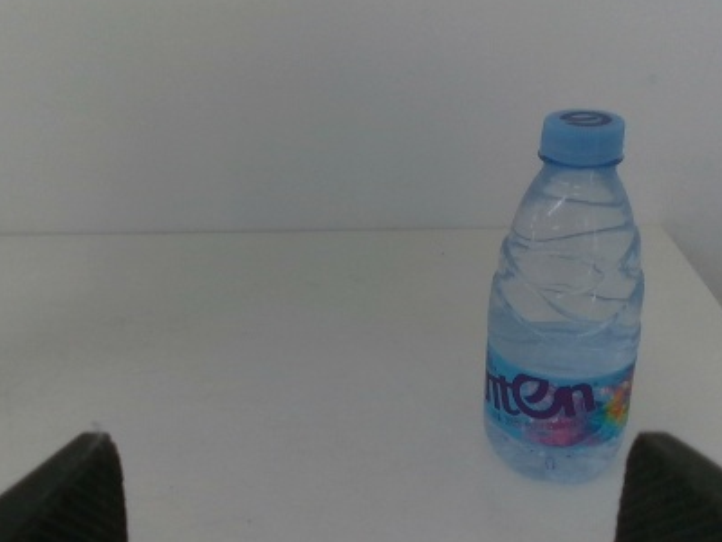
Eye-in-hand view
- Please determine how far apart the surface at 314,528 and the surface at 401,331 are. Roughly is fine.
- 17 centimeters
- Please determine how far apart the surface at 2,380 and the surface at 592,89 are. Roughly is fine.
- 44 centimeters
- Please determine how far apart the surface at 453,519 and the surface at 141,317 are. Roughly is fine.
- 25 centimeters
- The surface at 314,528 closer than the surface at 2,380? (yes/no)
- yes
